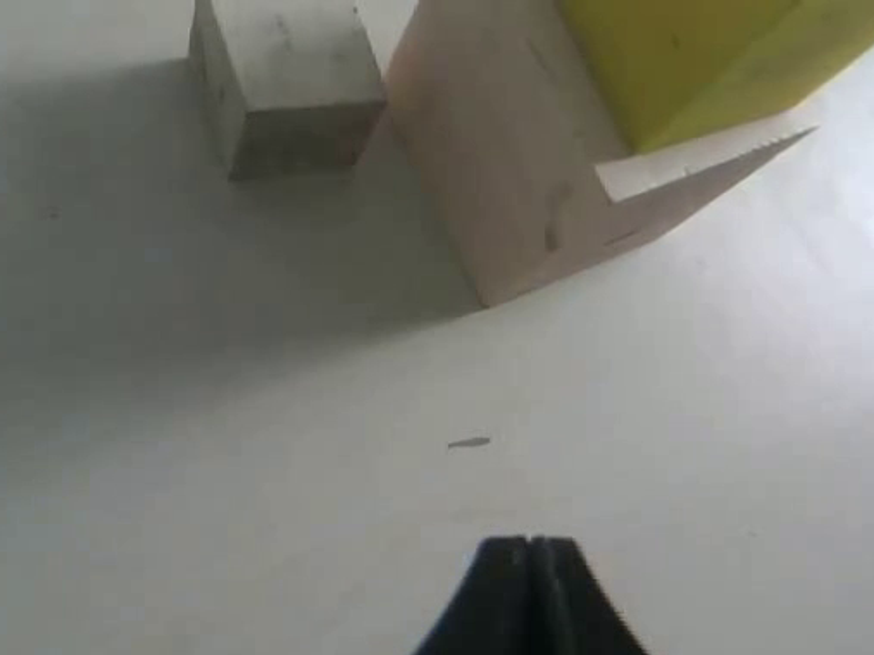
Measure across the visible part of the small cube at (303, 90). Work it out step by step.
Actual size ~ 5.0 cm
Opposite edges: (204, 90), (383, 90)
Size in the image = 383 - 204 = 179 px
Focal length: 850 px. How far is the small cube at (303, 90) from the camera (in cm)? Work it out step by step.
Distance = focal length * actual size / size in the image = 850 * 5.0 / 179 = 23.7 cm
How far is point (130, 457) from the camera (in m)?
0.215
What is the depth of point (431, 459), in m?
0.248
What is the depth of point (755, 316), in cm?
31.5
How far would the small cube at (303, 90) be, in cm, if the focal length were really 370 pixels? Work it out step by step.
Distance = focal length * actual size / size in the image = 370 * 5.0 / 179 = 10.3 cm
